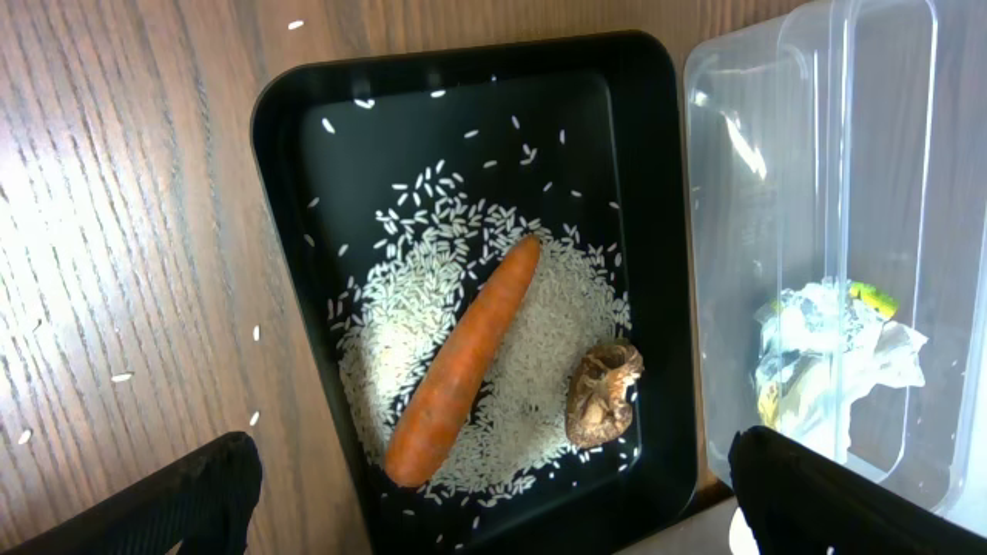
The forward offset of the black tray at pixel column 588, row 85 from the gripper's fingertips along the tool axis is 20.5 cm.
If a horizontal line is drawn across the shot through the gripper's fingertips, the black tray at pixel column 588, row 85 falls above it.
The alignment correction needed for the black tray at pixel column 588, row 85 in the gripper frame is 4.7 cm to the right and 4.8 cm up.
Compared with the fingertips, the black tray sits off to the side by 4.7 cm to the right.
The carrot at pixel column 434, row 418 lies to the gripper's left.
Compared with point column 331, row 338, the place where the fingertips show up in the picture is lower.
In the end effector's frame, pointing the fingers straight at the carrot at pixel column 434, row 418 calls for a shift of 2.9 cm to the left and 9.0 cm down.
